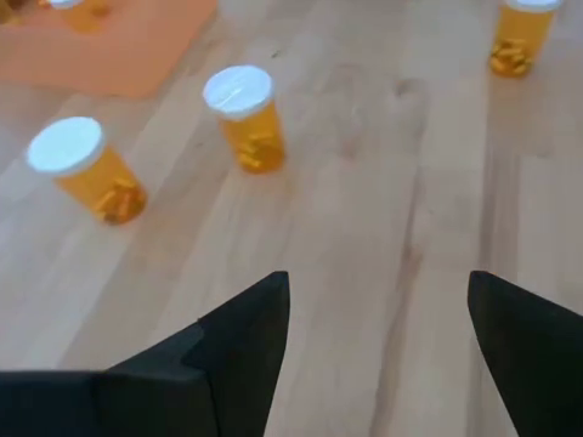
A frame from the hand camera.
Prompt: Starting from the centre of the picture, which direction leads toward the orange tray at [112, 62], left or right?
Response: left

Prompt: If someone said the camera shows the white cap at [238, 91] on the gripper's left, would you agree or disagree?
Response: agree

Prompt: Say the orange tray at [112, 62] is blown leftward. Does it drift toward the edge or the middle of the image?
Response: the edge

